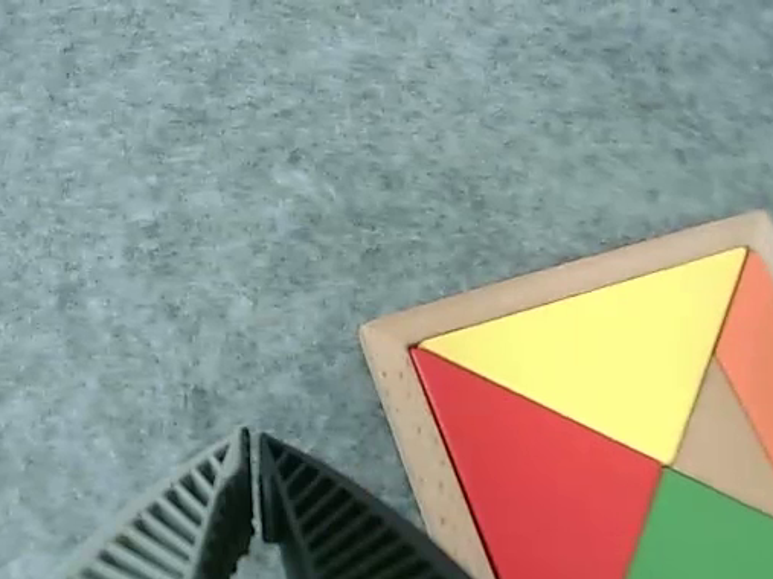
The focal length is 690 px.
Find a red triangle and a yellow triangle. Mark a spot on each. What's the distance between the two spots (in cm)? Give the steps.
Red triangle: pixel (558, 495), depth ≈ 16.7 cm
Yellow triangle: pixel (613, 357), depth ≈ 17.9 cm
Offset across the image ≈ 3.8 cm
Depth offset = 17.9 - 16.7 = 1.2 cm
Distance = sqrt(offset across the image^2 + depth offset^2) = sqrt(3.8^2 + 1.2^2) = 4.0 cm
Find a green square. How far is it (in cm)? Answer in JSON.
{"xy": [711, 570], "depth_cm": 16.4}
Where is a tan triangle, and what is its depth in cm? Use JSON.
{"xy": [721, 453], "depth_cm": 17.3}
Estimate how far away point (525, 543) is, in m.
0.16
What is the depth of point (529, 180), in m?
0.20
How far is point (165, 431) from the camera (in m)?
0.17
